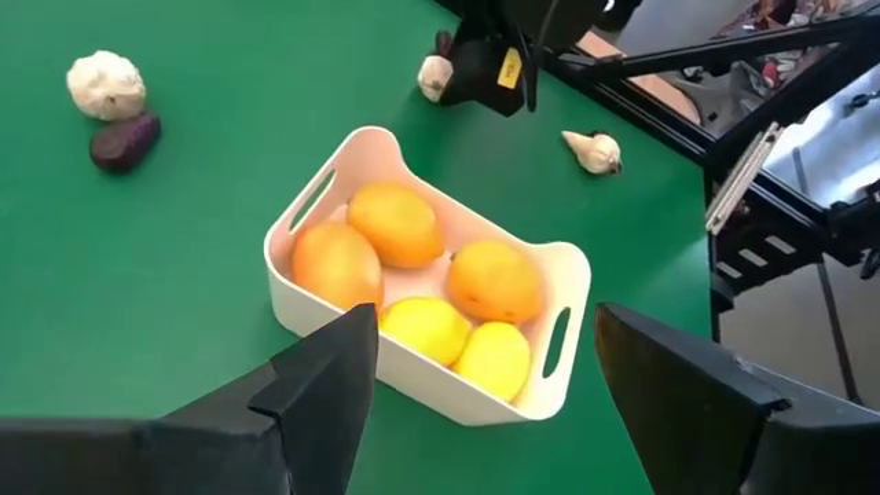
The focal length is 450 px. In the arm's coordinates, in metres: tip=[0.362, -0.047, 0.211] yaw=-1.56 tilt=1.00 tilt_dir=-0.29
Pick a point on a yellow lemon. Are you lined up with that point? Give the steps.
Yellow lemon: at (420, 321)
Spot straight below the gripper: (315, 459)
Offset right in the image ≈ 0.044 m
Offset up in the image ≈ 0.077 m
Image right, in the arm's axes = (cos(yaw), sin(yaw)) = (cos(-1.56), sin(-1.56)) = (0.011, -1.000)
Image up, in the arm's axes = (-sin(yaw), cos(yaw)) = (1.000, 0.011)
Move = offset right × image right + offset up × image up = 0.044 × (0.011, -1.000) + 0.077 × (1.000, 0.011) = (0.077, -0.043) m
New position = tip + move = (0.362, -0.047) + (0.077, -0.043) = (0.439, -0.090) m
Distance to move = √(0.077² + (-0.043)²) = 0.088 m
Lined up (within 0.02 m)? 0.088 ≥ 0.02, so no
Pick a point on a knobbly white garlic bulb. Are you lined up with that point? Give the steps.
Knobbly white garlic bulb: at (105, 83)
Spot straight below the gripper: (315, 459)
Offset right in the image ≈ -0.181 m
Offset up in the image ≈ 0.215 m
Image right, in the arm's axes = (cos(yaw), sin(yaw)) = (cos(-1.56), sin(-1.56)) = (0.011, -1.000)
Image up, in the arm's axes = (-sin(yaw), cos(yaw)) = (1.000, 0.011)
Move = offset right × image right + offset up × image up = -0.181 × (0.011, -1.000) + 0.215 × (1.000, 0.011) = (0.213, 0.183) m
New position = tip + move = (0.362, -0.047) + (0.213, 0.183) = (0.575, 0.136) m
Distance to move = √(0.213² + 0.183²) = 0.281 m
Lined up (within 0.02 m)? 0.281 ≥ 0.02, so no
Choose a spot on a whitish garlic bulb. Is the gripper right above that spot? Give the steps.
Whitish garlic bulb: at (435, 74)
Spot straight below the gripper: (315, 459)
Offset right in the image ≈ 0.055 m
Offset up in the image ≈ 0.346 m
Image right, in the arm's axes = (cos(yaw), sin(yaw)) = (cos(-1.56), sin(-1.56)) = (0.011, -1.000)
Image up, in the arm's axes = (-sin(yaw), cos(yaw)) = (1.000, 0.011)
Move = offset right × image right + offset up × image up = 0.055 × (0.011, -1.000) + 0.346 × (1.000, 0.011) = (0.347, -0.051) m
New position = tip + move = (0.362, -0.047) + (0.347, -0.051) = (0.709, -0.098) m
Distance to move = √(0.347² + (-0.051)²) = 0.351 m
Lined up (within 0.02 m)? 0.351 ≥ 0.02, so no
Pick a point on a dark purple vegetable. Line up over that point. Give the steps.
Dark purple vegetable: at (120, 145)
Spot straight below the gripper: (315, 459)
Offset right in the image ≈ -0.162 m
Offset up in the image ≈ 0.180 m
Image right, in the arm's axes = (cos(yaw), sin(yaw)) = (cos(-1.56), sin(-1.56)) = (0.011, -1.000)
Image up, in the arm's axes = (-sin(yaw), cos(yaw)) = (1.000, 0.011)
Move = offset right × image right + offset up × image up = -0.162 × (0.011, -1.000) + 0.180 × (1.000, 0.011) = (0.178, 0.164) m
New position = tip + move = (0.362, -0.047) + (0.178, 0.164) = (0.540, 0.117) m
Distance to move = √(0.178² + 0.164²) = 0.242 m
Lined up to begin with (within 0.02 m)? 0.242 ≥ 0.02, so no
